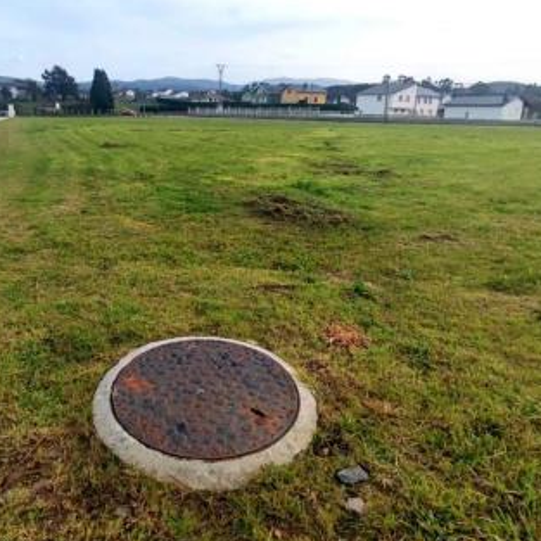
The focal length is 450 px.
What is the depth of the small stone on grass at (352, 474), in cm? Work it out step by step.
Edges: (337, 480), (367, 471)
Actual span ~ 13.5 cm
Span in the image = sqrt((367 - 337)**2 + (480 - 471)**2) = 31 px
Distance = focal length * actual span / span in the image = 450 * 13.5 / 31 = 196.0 cm
